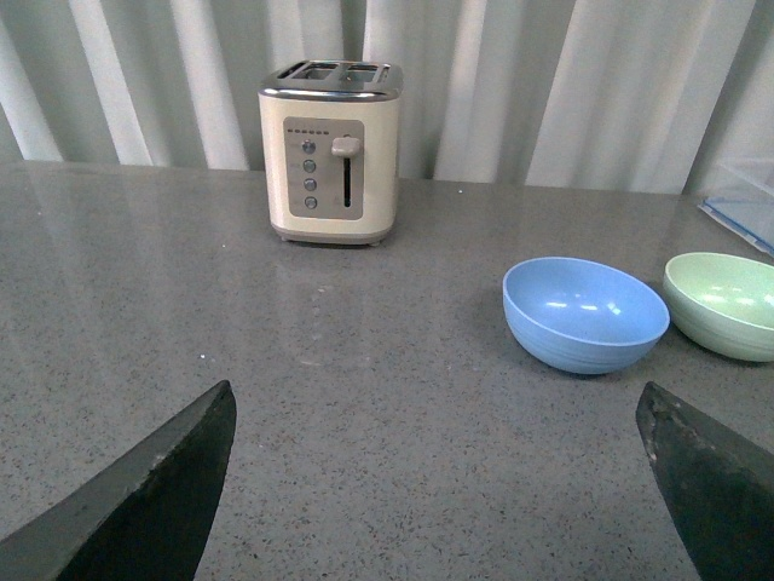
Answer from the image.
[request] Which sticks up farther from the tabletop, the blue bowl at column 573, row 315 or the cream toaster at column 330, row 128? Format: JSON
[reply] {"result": "cream toaster"}
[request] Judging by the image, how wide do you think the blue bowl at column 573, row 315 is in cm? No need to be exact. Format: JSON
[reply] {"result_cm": 13}
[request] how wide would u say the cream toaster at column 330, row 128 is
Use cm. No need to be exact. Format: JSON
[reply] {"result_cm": 14}
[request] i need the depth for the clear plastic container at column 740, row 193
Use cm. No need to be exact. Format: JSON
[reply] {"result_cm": 66}
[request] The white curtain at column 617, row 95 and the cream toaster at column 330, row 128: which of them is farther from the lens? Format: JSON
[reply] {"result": "white curtain"}
